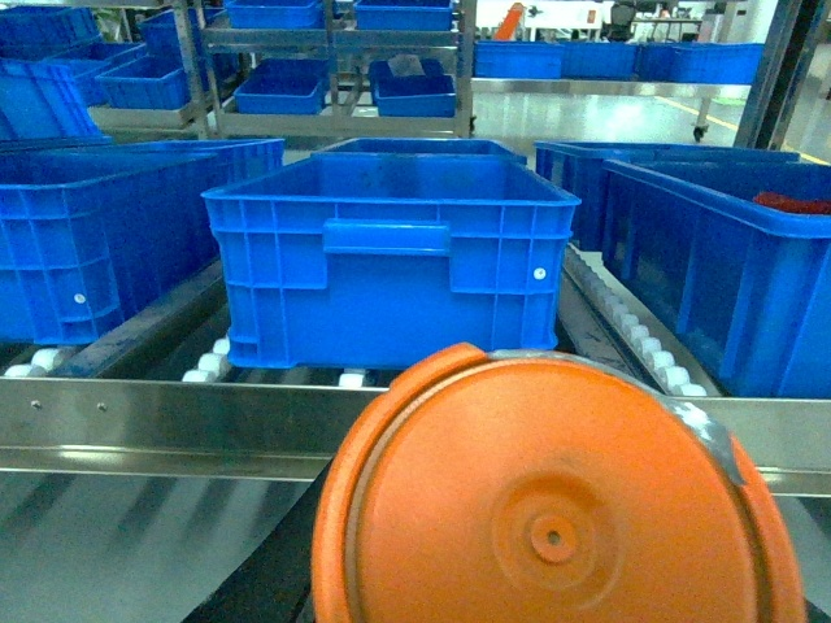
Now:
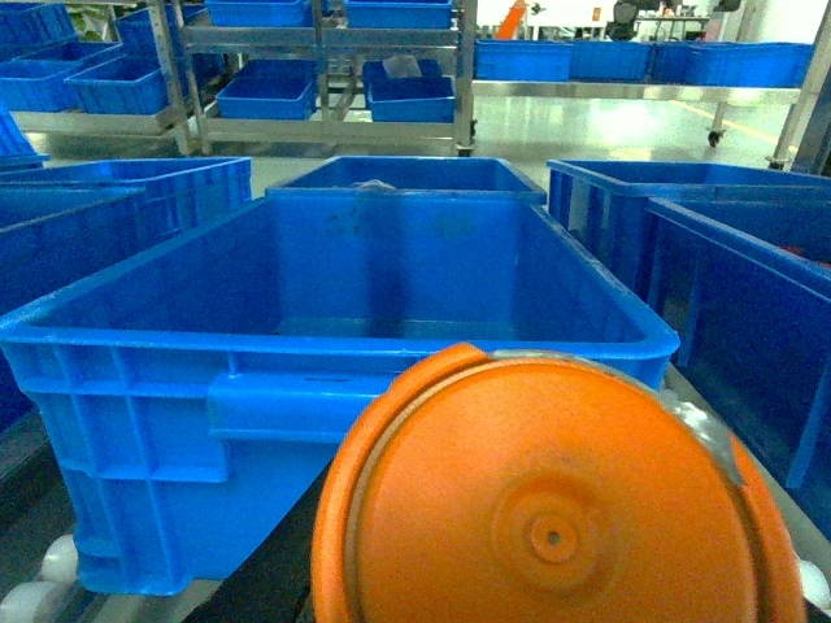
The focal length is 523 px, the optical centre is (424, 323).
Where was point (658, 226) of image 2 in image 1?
[611, 179]
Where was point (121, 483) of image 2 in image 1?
[263, 293]
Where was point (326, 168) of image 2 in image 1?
[348, 145]
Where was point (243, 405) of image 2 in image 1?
[344, 232]
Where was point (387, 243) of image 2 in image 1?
[405, 193]
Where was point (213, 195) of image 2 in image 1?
[257, 166]
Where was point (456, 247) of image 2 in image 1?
[457, 196]
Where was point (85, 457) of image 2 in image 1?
[246, 274]
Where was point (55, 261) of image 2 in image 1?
[170, 196]
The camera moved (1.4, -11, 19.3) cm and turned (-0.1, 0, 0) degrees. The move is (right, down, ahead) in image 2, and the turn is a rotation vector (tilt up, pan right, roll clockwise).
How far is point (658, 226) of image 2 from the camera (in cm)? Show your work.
Match in image 1: (611, 179)
Lens distortion: small
Corrected for the turn = (611, 179) rotated by (0.1, 0, 0) degrees = (611, 178)
Parallax in y = 178 - 226 = -48 px
Pixels from centre = 178 - 323 = -145 px
Depth = (focal length × move down - pixels from centre × move ahead) / parallax = (523 × (-11) - (-145) × 19.3) / (-48) = (-5753 - (-2798.5)) / (-48) = -2954.5 / (-48) = 61.6 cm
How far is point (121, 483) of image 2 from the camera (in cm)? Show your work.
Match in image 1: (263, 293)
Lens distortion: small
Corrected for the turn = (263, 293) rotated by (0.1, 0, 0) degrees = (263, 292)
Parallax in y = 292 - 483 = -191 px
Pixels from centre = 292 - 323 = -31 px
Depth = (focal length × move down - pixels from centre × move ahead) / parallax = (523 × (-11) - (-31) × 19.3) / (-191) = (-5753 - (-598.3)) / (-191) = -5154.7 / (-191) = 27.0 cm
